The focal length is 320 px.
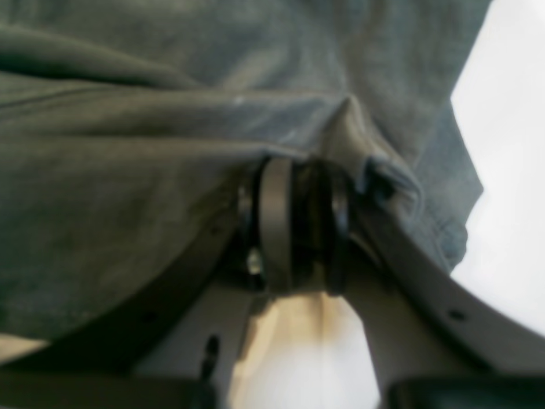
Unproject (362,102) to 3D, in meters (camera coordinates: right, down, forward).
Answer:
(0.034, -0.038, 0.118)

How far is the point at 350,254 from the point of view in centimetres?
8.6

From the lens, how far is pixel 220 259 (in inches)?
3.02

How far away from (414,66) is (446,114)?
2.2 centimetres

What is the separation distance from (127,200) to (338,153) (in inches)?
3.02

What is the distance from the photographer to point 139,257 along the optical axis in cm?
11.7

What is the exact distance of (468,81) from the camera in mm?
121

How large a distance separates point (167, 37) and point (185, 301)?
0.098m

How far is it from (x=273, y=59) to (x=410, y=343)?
10.3 cm

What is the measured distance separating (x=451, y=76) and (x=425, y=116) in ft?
0.064

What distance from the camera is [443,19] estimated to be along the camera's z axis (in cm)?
11.8

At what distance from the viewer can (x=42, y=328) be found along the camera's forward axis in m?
0.116

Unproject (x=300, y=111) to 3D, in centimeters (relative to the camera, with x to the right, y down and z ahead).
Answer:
(1.0, -3.4, 11.4)

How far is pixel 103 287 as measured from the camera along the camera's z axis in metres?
0.116

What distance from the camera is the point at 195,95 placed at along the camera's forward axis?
116mm

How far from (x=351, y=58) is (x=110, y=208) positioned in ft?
0.344

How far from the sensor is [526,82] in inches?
4.90

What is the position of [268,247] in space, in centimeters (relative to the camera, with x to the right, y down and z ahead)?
(-0.1, 1.2, 9.0)
